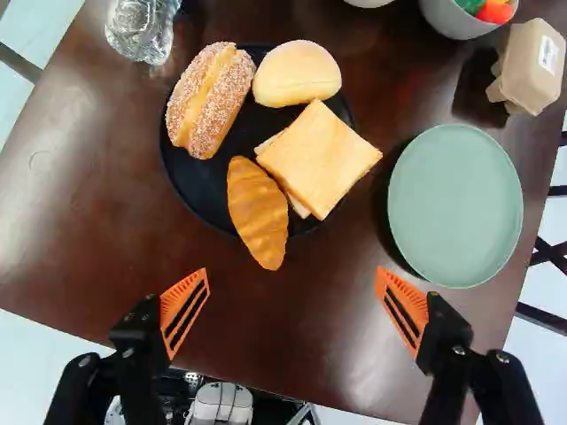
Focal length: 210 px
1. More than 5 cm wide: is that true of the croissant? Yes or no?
Yes.
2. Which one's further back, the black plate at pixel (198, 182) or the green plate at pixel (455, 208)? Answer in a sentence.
The green plate, it's more distant.
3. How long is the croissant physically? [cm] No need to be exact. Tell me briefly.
Approximately 12 cm.
